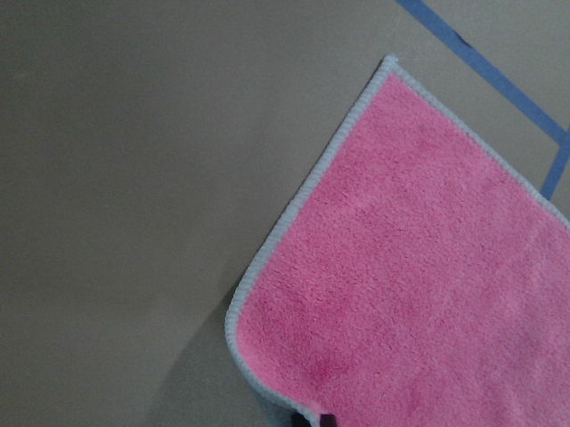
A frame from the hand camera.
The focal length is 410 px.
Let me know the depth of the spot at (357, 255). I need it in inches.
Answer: 8.1 inches or so.
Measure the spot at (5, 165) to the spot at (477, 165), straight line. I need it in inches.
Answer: I'd say 9.1 inches.
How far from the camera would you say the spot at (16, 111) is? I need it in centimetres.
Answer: 16.4 centimetres.
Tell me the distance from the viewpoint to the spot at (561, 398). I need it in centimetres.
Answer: Maybe 25.9 centimetres.
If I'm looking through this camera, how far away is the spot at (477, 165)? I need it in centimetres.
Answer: Somewhere near 23.2 centimetres.
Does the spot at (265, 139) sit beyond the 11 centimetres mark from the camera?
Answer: yes
